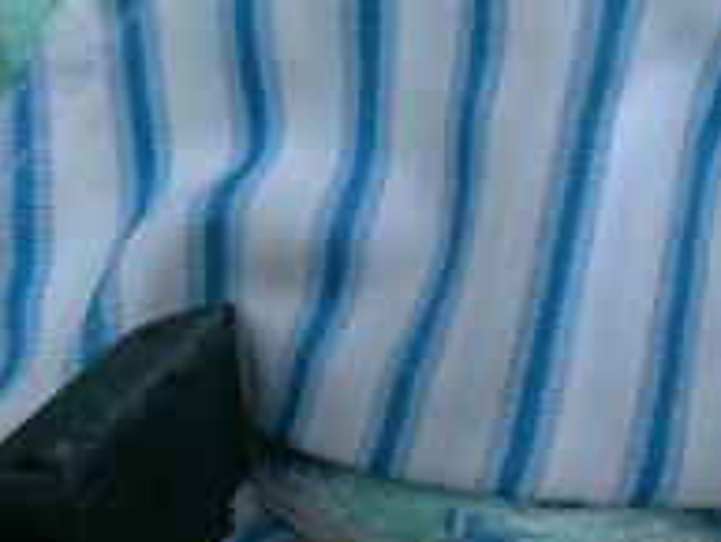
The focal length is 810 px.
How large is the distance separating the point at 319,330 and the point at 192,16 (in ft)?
0.115

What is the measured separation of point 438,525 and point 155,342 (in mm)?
35

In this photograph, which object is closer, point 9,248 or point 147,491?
point 147,491

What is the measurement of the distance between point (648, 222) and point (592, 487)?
1.11 inches

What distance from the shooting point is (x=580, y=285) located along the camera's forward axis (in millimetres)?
81

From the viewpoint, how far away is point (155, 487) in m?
0.073

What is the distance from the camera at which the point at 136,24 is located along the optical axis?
90 mm

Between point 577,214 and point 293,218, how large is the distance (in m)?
0.029

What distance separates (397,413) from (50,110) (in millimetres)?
50

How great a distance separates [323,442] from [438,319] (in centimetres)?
1.9

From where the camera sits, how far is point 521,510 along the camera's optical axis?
3.30 inches

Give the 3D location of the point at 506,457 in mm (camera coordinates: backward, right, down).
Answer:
(-84, 15, 20)

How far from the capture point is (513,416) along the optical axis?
83 mm

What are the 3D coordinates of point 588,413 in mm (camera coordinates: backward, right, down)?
(-81, 24, 15)

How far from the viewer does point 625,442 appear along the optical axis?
0.264 ft

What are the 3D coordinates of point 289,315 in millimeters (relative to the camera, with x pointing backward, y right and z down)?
(-89, -7, 5)

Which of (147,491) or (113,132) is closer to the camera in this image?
(147,491)

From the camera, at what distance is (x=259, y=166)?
89 mm

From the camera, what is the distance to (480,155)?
8.3 cm

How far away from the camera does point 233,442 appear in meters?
0.088
